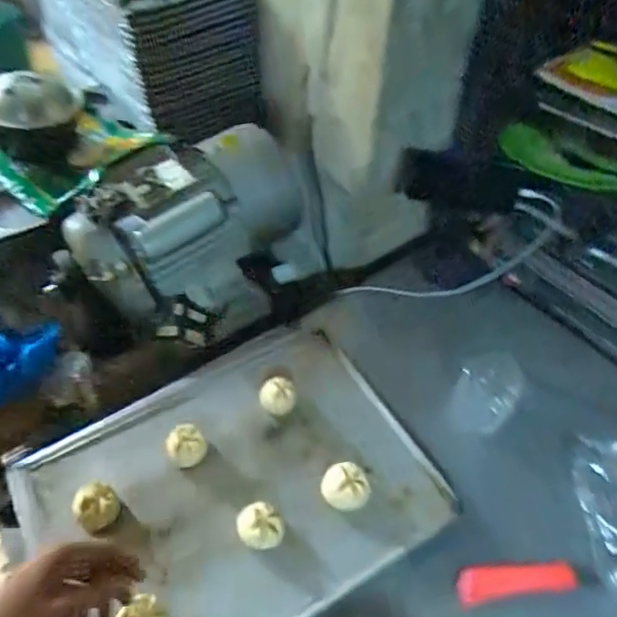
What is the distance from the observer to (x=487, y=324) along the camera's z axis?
36.13 inches

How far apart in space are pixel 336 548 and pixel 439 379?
1.446 feet

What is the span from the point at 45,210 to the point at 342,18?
1.766 ft

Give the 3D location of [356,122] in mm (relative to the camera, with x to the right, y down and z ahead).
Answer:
(100, -390, 1062)

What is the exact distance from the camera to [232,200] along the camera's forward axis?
806mm

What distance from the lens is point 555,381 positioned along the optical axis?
2.962 feet

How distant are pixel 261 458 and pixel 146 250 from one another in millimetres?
342

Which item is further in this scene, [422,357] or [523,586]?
[422,357]

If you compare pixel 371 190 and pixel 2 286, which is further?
pixel 371 190

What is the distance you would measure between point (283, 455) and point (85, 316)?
394 millimetres

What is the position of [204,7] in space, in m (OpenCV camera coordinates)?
(-0.187, -0.539, 0.908)

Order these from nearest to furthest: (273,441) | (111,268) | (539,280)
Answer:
(273,441) < (111,268) < (539,280)

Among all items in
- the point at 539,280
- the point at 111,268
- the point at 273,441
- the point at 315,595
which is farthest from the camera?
the point at 539,280

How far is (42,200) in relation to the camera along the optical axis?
829mm

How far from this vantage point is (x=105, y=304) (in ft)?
2.605

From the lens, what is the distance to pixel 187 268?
0.813 m

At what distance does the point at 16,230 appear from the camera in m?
0.818

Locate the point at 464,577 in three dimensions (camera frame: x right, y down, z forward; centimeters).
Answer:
(18.2, 31.3, 59.1)

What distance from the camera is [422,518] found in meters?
0.620

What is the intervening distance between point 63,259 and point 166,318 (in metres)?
0.185

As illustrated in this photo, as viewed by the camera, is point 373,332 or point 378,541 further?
point 373,332

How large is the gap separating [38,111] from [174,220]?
1.259ft

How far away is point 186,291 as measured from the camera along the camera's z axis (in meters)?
0.845
